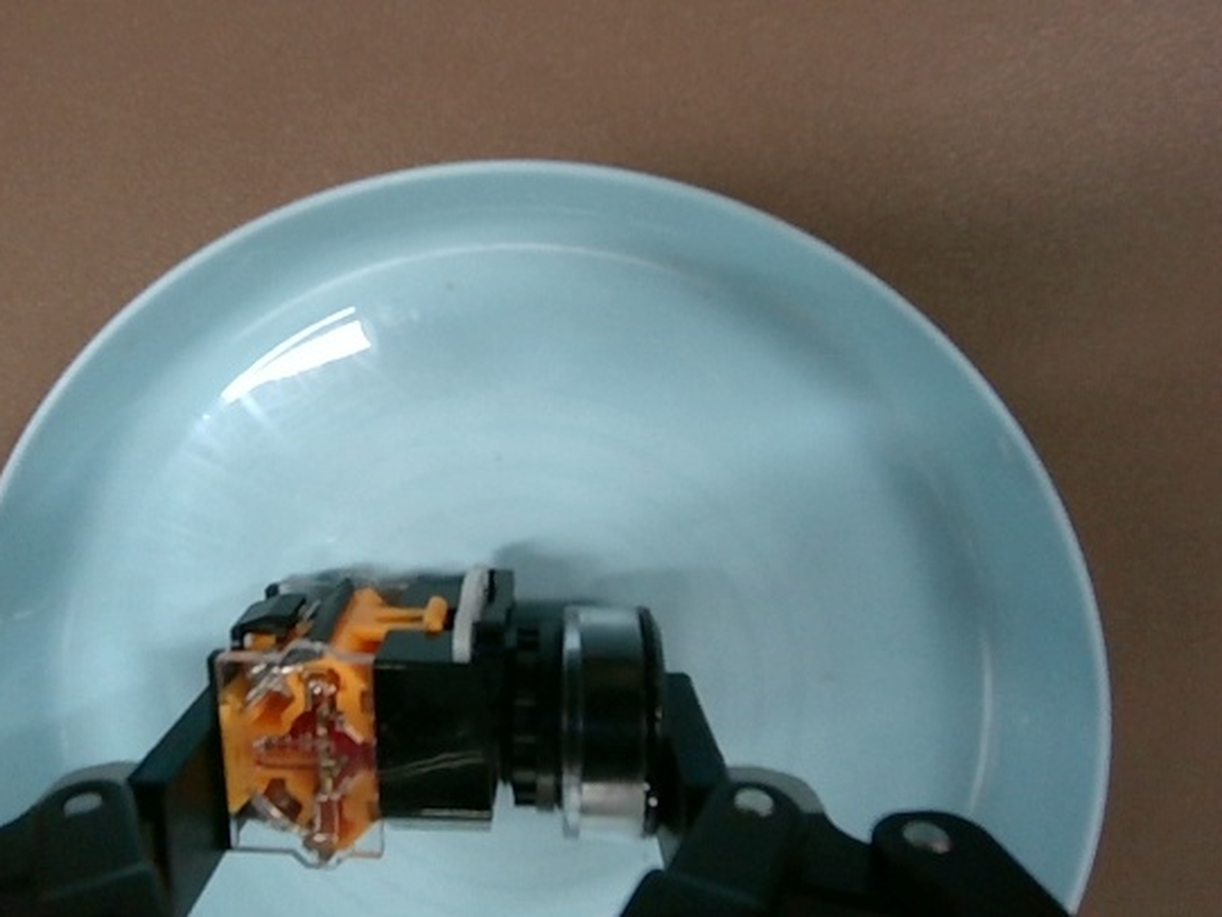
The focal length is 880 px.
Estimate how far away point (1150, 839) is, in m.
0.156
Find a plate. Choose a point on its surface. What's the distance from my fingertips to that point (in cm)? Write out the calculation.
Where the fingertips would meet: pixel (451, 738), depth ≈ 16.4 cm
Plate: pixel (597, 380), depth ≈ 14.6 cm
Forward = object depth − fingertip depth = 14.6 − 16.4 = -1.8 cm
Right of the fingertips ≈ 2.5 cm
Down from the fingertips ≈ -6.7 cm
Straight-line distance = √(forward² + right² + down²) = √((-1.8)² + 2.5² + (-6.7)²) = 7.4 cm
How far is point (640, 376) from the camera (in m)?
0.145
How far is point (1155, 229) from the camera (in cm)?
14.3
